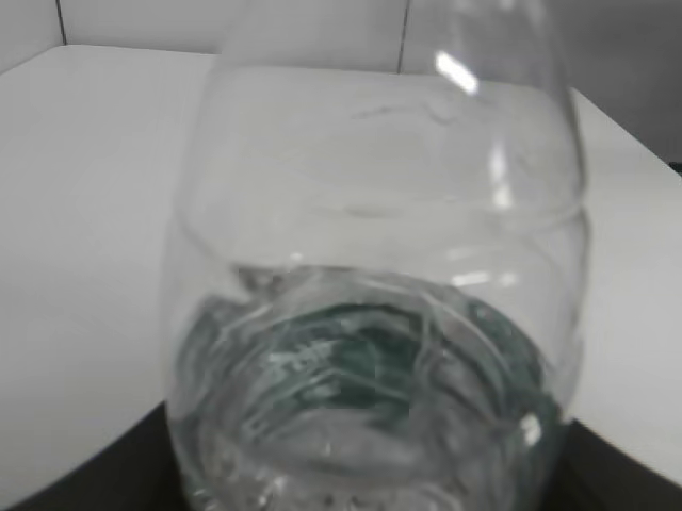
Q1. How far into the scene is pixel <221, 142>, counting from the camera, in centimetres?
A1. 41.9

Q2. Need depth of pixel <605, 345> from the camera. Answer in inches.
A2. 9.8

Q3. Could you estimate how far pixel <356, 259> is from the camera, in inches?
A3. 11.5

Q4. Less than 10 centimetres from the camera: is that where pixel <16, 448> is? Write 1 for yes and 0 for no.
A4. 0

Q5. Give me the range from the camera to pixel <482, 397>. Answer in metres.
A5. 0.108

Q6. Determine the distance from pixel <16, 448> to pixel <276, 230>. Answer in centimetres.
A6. 16.7

